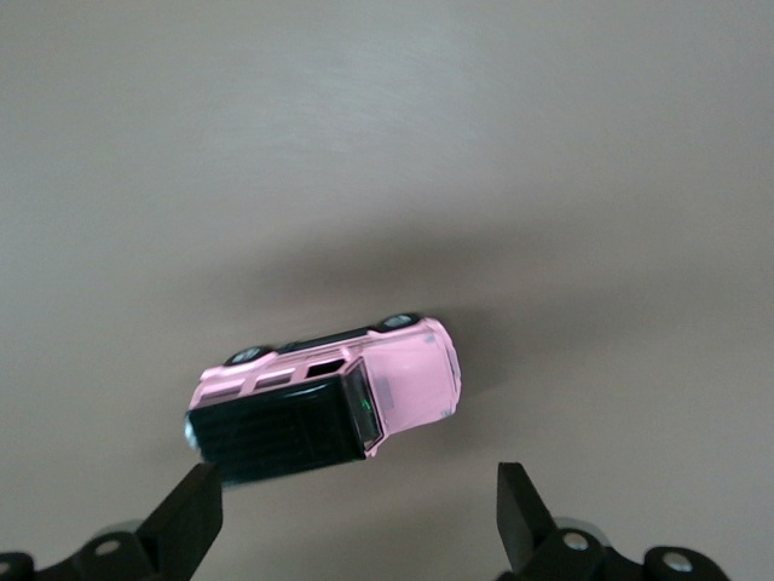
how far is the pink jeep toy seen at (310, 404) off the gripper centerline, left or right? Roughly is fine.
Answer:
left by 1 in
Would the hand remain short of the pink jeep toy seen at (310, 404) following a 0.5 in forward move along its axis? Answer yes or no.
Answer:
yes
In its own camera frame, must the tool tip rise or drop to point straight at the pink jeep toy seen at (310, 404)?
Answer:
up
